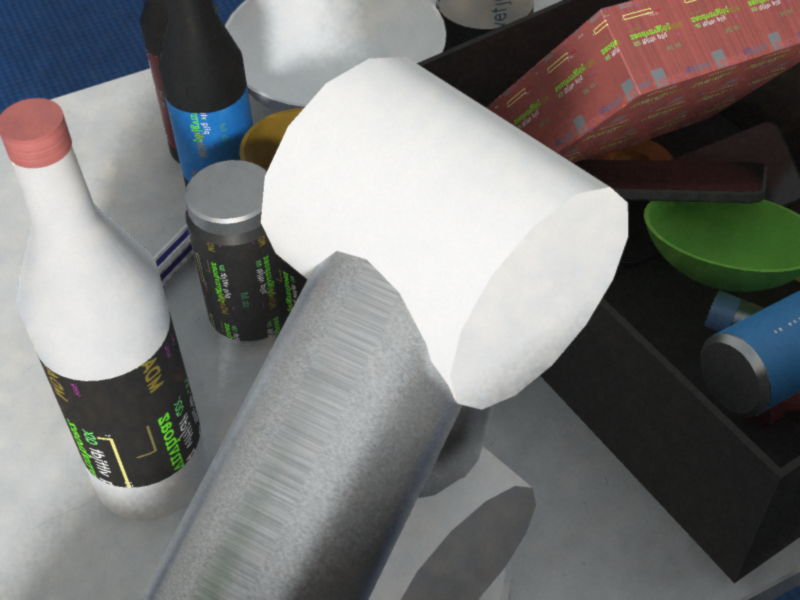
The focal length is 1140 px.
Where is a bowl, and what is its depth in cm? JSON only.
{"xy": [728, 242], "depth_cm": 78.8}
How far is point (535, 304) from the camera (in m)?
0.46
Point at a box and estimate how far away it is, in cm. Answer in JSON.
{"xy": [650, 71], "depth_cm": 69.7}
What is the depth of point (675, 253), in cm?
71.8
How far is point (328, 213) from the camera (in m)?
0.46
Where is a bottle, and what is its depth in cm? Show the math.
Location: (102, 329)
Edge pixels: (30, 335), (160, 280)
Span in the image = √((160 - 30)² + (335 - 280)²) = 141 px
Actual span ≈ 7.3 cm
Distance = focal length × actual span / span in the image = 1140 × 7.3 / 141 = 59.0 cm
